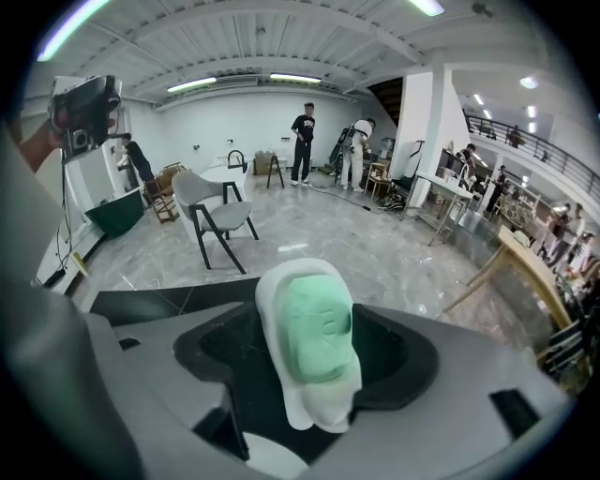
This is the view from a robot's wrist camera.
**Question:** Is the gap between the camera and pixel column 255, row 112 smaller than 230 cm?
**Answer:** Nope.

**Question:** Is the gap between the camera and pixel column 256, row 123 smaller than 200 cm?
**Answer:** Nope.

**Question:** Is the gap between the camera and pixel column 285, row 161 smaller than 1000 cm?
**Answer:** Yep.

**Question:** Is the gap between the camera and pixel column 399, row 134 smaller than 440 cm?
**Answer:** Yep.

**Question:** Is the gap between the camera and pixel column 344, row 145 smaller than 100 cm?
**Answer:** Nope.

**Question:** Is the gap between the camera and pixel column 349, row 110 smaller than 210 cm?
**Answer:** Nope.

